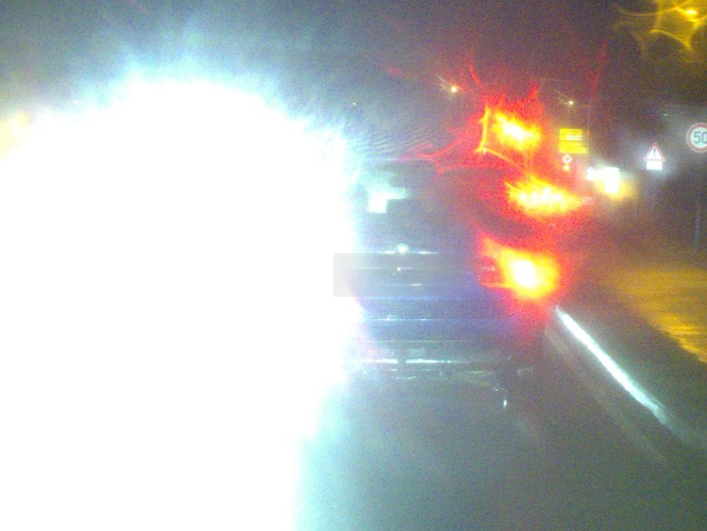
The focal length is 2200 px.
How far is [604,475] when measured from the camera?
1187 centimetres

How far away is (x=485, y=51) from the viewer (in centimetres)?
1289

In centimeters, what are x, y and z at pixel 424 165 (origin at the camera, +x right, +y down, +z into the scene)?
(42, -60, 1319)

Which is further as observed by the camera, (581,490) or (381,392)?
(381,392)

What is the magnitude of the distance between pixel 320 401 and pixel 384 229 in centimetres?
109

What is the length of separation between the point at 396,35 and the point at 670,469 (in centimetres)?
297

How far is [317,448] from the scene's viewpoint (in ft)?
42.0

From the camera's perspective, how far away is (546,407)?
13.0 m

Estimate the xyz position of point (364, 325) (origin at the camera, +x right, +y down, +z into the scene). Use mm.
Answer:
(67, 349, 12953)

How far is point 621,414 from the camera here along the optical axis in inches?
593

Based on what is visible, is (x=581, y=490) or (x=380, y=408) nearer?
(x=581, y=490)

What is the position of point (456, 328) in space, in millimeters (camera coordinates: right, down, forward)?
(606, 368, 12947)

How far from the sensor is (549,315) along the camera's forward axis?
1300 centimetres

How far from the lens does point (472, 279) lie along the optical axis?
12973 mm

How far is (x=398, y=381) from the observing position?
1299 cm

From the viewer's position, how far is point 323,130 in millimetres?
12984

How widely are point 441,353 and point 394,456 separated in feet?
2.15

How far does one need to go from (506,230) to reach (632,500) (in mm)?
2639

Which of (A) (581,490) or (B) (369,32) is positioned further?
(B) (369,32)

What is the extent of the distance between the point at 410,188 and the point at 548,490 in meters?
2.66

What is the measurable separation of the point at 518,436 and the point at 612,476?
4.33ft
